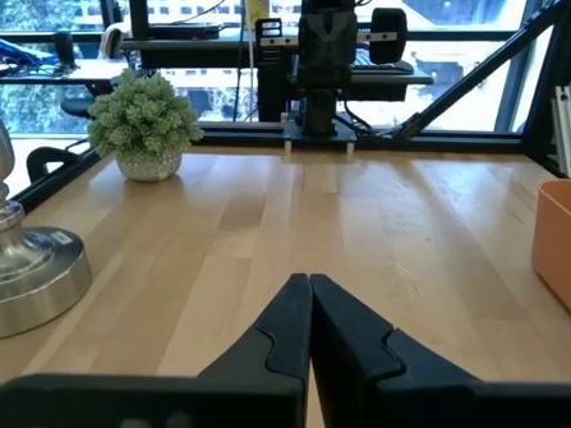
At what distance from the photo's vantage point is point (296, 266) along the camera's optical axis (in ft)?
1.31

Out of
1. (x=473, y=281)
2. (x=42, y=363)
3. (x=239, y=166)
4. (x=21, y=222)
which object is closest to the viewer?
(x=42, y=363)

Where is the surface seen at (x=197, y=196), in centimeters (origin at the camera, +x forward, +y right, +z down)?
(54.6, -11.8, -2.4)

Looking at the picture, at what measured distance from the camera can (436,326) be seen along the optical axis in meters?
0.33

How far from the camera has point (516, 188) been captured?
0.59 meters

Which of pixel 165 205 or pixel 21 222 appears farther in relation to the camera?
pixel 165 205

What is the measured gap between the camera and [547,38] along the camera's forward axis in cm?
67.7

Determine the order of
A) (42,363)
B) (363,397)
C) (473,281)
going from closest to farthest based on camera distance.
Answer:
(363,397) → (42,363) → (473,281)

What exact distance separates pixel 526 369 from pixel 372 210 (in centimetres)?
25.9

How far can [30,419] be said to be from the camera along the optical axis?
34mm

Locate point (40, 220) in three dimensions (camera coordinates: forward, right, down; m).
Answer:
(0.471, -0.291, 0.007)

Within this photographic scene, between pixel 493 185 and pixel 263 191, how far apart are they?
324mm

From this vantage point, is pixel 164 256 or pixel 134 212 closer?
pixel 164 256

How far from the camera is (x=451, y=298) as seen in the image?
0.36 meters

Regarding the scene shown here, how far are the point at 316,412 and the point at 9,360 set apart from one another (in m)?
0.22

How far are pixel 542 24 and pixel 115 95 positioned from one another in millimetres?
623

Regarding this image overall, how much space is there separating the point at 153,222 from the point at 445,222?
0.34 metres

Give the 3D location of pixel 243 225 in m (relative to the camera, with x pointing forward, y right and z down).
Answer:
(0.474, -0.049, 0.013)

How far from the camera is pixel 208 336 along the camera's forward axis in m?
0.31

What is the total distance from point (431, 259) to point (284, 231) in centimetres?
15.5

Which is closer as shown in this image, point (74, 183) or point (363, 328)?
point (363, 328)

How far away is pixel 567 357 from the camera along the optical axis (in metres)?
0.30

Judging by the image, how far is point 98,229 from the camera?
45.6 cm
